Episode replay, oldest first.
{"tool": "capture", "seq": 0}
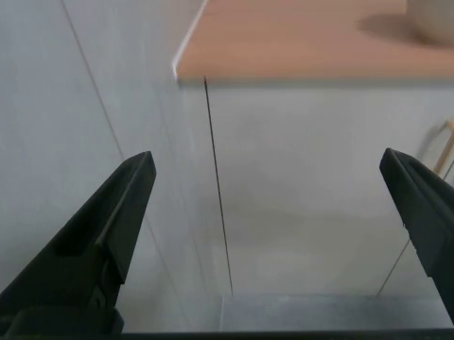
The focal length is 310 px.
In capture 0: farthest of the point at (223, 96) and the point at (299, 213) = The point at (299, 213)
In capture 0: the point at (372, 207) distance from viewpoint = 52.3 cm
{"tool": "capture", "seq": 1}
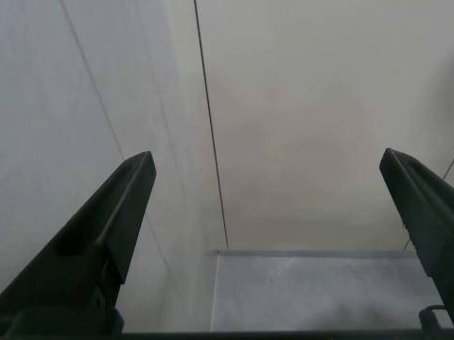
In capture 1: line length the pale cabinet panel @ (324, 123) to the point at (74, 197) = 39.2 cm
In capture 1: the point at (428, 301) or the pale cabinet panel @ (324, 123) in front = The pale cabinet panel @ (324, 123)
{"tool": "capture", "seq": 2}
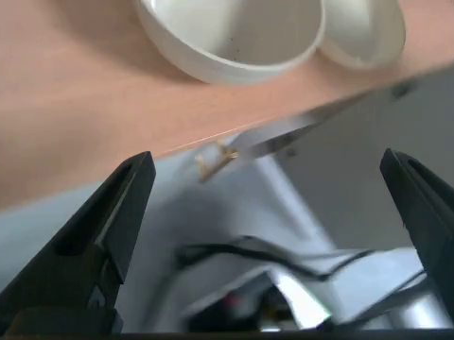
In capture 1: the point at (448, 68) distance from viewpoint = 39.8 cm
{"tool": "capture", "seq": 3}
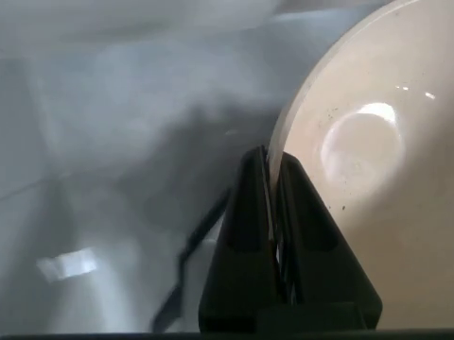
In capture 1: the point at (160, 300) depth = 34.3 cm
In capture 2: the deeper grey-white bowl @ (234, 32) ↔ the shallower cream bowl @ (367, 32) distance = 17.5 cm
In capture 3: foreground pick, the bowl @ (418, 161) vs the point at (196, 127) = The bowl @ (418, 161)
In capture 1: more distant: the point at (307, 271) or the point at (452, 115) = The point at (307, 271)
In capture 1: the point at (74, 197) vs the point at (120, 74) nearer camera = The point at (74, 197)
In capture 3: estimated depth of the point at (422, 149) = 16.2 cm
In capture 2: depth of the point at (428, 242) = 9.9 cm
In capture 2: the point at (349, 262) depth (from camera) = 118.3 cm
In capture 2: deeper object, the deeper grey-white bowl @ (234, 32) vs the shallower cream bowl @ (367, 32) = The shallower cream bowl
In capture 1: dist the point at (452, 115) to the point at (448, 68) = 8.5 cm
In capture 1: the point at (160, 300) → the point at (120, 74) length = 24.0 cm
